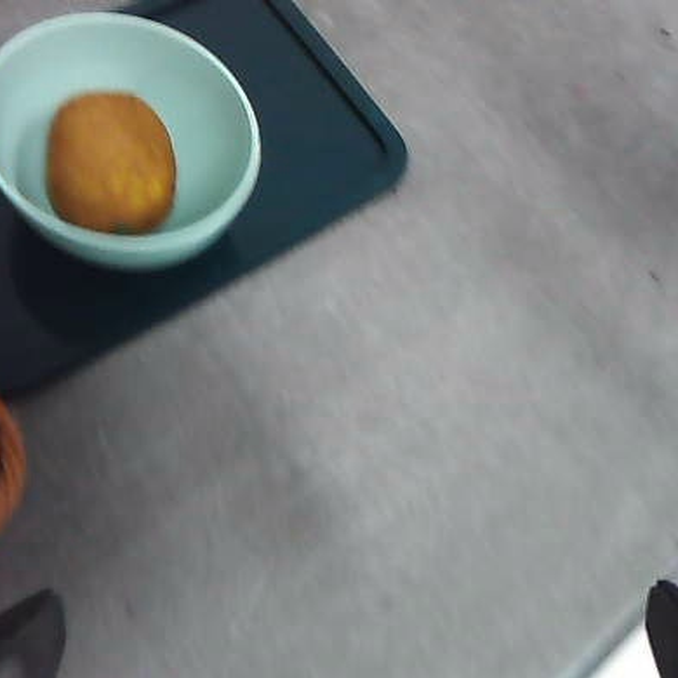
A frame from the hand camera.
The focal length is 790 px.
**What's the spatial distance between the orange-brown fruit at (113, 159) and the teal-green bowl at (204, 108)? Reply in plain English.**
Measured in 3D, the distance from the orange-brown fruit at (113, 159) to the teal-green bowl at (204, 108) is 6.2 centimetres.

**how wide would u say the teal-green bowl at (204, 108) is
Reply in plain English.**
The breadth of the teal-green bowl at (204, 108) is about 12.7 centimetres.

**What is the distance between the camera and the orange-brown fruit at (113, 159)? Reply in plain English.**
The depth of the orange-brown fruit at (113, 159) is 35.5 centimetres.

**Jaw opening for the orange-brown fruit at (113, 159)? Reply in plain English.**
The span of the orange-brown fruit at (113, 159) from edge to edge is 5.7 centimetres.

